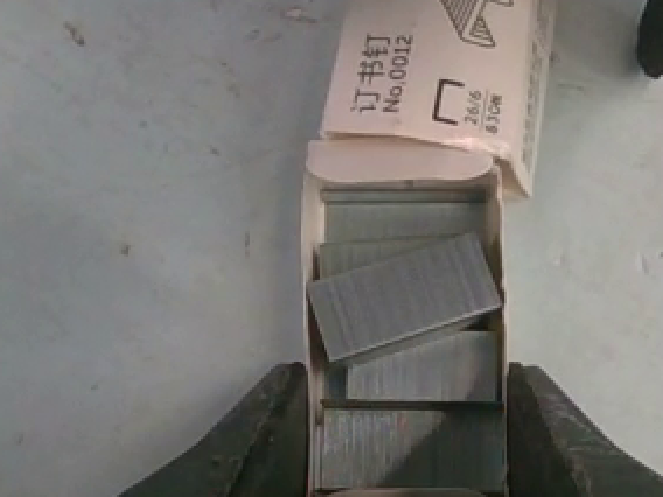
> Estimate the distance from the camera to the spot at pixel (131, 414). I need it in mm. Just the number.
157
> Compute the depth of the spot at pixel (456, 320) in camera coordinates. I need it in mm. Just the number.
143
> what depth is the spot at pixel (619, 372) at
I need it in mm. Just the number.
151
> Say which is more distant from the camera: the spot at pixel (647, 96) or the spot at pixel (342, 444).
spot at pixel (647, 96)
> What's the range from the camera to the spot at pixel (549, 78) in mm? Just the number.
169
